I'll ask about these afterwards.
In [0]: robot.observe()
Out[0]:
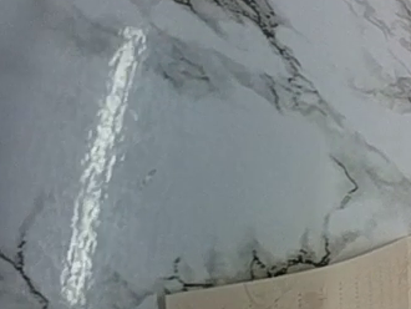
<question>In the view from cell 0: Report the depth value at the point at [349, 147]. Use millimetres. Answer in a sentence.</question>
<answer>The point at [349, 147] sits 142 millimetres from the camera.</answer>
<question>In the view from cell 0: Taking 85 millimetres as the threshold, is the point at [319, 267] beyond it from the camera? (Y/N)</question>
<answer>Y</answer>
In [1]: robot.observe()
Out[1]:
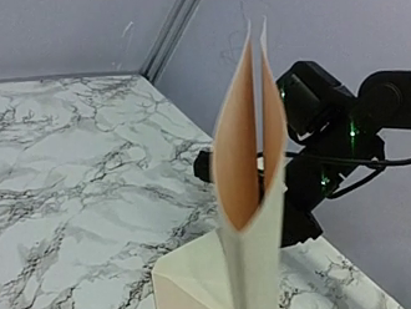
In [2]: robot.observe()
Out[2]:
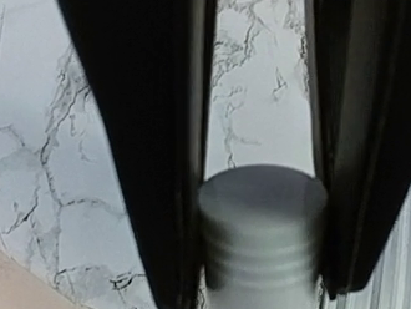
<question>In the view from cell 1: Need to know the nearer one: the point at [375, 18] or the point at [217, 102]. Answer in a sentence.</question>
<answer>When the point at [375, 18] and the point at [217, 102] are compared by distance to the camera, the closer is the point at [375, 18].</answer>
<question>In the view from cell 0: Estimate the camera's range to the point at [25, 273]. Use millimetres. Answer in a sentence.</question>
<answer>The point at [25, 273] has a depth from the camera of 94 millimetres.</answer>
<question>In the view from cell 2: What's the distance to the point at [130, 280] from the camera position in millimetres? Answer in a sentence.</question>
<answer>The image puts the point at [130, 280] at a depth of 236 millimetres.</answer>
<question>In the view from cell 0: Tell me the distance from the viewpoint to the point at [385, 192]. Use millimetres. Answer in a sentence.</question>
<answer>The distance between the lens and the point at [385, 192] is 149 millimetres.</answer>
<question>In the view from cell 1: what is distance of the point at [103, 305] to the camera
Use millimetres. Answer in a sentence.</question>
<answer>The camera's distance to the point at [103, 305] comes out to 375 millimetres.</answer>
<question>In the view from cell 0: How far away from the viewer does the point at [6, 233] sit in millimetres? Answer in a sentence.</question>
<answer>The range from the camera to the point at [6, 233] is 93 millimetres.</answer>
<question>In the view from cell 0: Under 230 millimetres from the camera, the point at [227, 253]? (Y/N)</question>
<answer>Y</answer>
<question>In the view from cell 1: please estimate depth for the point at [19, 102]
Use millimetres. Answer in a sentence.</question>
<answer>The z-distance from the camera to the point at [19, 102] is 564 millimetres.</answer>
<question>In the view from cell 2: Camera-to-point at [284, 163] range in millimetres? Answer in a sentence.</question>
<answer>The camera depth at the point at [284, 163] is 301 millimetres.</answer>
